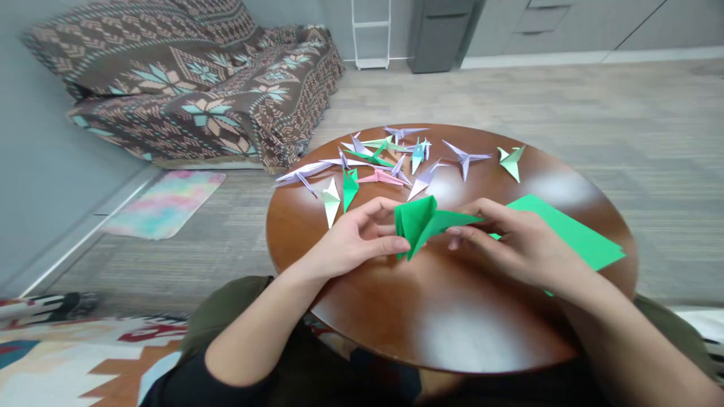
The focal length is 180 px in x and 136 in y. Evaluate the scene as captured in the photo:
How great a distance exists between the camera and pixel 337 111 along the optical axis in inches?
70.15

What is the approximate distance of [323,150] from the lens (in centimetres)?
42.6

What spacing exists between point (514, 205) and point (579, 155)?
75.73 inches

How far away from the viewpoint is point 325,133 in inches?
63.70

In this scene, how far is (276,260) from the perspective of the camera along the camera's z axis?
0.275 metres

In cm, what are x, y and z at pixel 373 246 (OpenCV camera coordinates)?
(0.4, 4.9, 15.6)

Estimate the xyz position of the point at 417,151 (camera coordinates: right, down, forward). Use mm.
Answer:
(98, -143, 359)

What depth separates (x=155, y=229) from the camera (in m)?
1.087

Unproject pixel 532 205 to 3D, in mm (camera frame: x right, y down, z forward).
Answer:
(279, 2, 306)

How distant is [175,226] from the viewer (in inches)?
42.81

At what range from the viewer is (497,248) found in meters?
0.167

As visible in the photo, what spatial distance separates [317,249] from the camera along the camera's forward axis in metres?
0.183

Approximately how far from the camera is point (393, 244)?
15.2 cm
